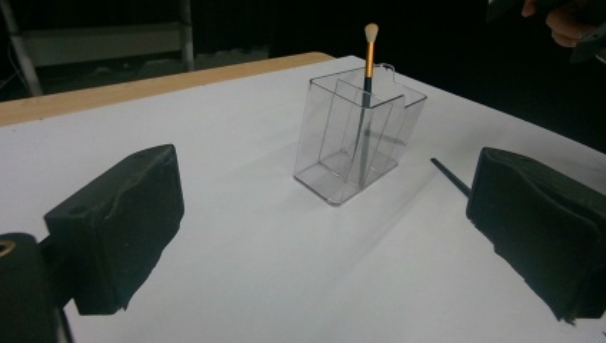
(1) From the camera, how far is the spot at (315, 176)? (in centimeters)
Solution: ~29.6 centimeters.
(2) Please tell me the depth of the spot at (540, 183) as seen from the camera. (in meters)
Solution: ~0.064 meters.
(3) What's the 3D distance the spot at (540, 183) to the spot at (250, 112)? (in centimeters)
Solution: ~38.3 centimeters.
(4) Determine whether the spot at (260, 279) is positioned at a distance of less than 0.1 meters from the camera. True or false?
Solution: False.
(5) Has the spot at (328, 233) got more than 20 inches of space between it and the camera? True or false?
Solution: False.
